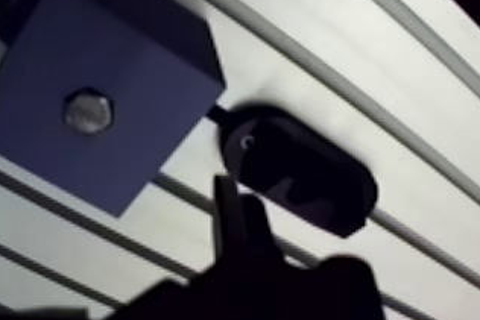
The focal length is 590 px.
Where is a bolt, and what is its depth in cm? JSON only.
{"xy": [88, 112], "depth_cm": 21.7}
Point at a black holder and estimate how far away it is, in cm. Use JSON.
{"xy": [300, 170], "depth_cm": 28.6}
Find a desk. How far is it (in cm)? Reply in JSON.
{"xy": [354, 49], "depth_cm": 28.5}
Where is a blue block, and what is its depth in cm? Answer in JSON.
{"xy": [123, 49], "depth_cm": 20.6}
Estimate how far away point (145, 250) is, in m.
0.350
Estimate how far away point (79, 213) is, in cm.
33.4
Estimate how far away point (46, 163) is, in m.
0.227
